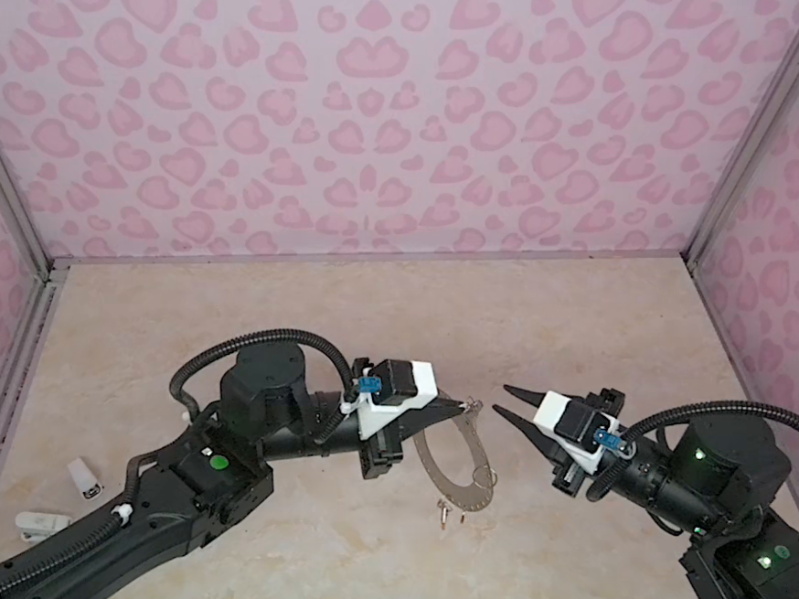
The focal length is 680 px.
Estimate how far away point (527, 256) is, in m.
1.25
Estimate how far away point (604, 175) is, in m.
1.14
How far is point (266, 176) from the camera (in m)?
1.14
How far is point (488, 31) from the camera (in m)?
0.95
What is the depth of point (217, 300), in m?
1.19
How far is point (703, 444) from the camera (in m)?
0.51
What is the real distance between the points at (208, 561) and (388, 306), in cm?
50.5
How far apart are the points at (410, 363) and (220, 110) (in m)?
0.65
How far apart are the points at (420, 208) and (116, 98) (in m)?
0.52
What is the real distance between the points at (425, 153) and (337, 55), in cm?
22.0
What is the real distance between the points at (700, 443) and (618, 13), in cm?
67.0
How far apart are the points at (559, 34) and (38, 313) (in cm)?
95.0
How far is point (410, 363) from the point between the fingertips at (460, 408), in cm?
12.3
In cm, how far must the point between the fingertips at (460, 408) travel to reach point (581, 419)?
14.4
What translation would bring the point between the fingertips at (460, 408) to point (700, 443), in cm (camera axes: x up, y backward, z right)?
-0.9, 13.7, 15.6
